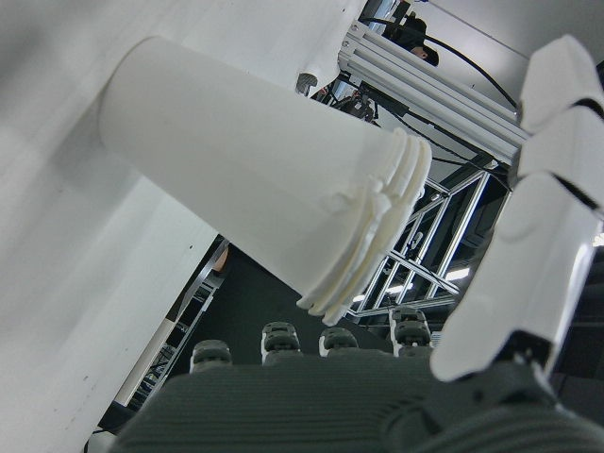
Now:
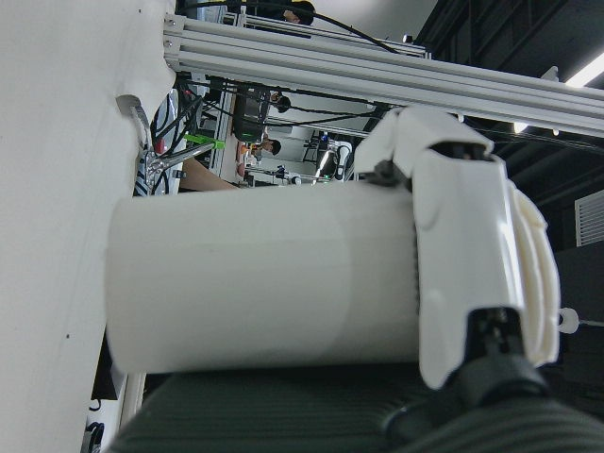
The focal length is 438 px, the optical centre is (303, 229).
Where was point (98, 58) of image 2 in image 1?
[308, 37]
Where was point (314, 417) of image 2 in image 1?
on the gripper
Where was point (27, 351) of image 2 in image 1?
[172, 242]
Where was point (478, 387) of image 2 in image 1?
on the gripper
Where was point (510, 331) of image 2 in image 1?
on the gripper
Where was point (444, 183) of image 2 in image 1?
moved
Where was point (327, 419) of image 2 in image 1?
on the gripper
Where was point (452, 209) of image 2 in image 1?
moved
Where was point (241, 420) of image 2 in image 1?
on the gripper
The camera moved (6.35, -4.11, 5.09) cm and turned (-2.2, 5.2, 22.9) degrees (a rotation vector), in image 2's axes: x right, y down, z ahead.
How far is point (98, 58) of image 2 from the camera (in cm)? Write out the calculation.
In image 1: (308, 37)
Lens distortion: small
Without the rotation = (308, 37) rotated by (2.2, -5.2, -22.9) degrees = (188, 36)
Shift in x = 188 - 98 = 90 px
Pixels from centre = 188 - 303 = -115 px
Depth = (focal length * move right - pixels from centre * move ahead) / shift = (438 * 6.35 - (-115) * 5.09) / 90 = (2781.3 - (-585.35)) / 90 = 3366.65 / 90 = 37.4 cm
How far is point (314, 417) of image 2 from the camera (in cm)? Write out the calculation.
In image 1: it moves with the camera, so can't triangulate
Depth by eye ~ 9.0 cm
